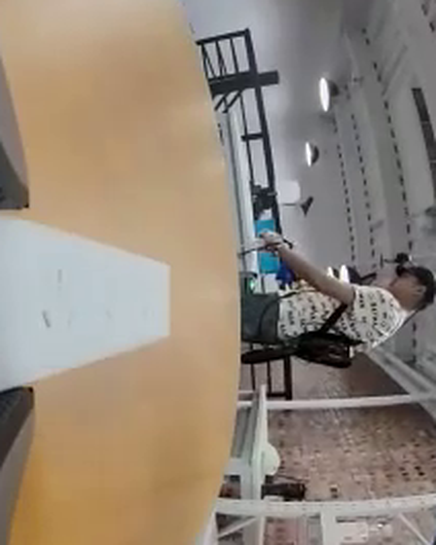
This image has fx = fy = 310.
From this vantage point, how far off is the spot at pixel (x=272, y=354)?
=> I'd estimate 5.2 ft.
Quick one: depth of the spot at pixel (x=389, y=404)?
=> Approximately 10.3 ft.
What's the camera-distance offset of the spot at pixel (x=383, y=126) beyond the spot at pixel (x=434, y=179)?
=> Just about 3.4 ft.
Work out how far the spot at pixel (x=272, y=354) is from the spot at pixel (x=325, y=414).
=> Somewhere around 6.9 ft.
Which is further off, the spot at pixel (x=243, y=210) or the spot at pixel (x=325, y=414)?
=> Probably the spot at pixel (x=325, y=414).
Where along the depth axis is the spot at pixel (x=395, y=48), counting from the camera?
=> It's about 10.8 ft away.
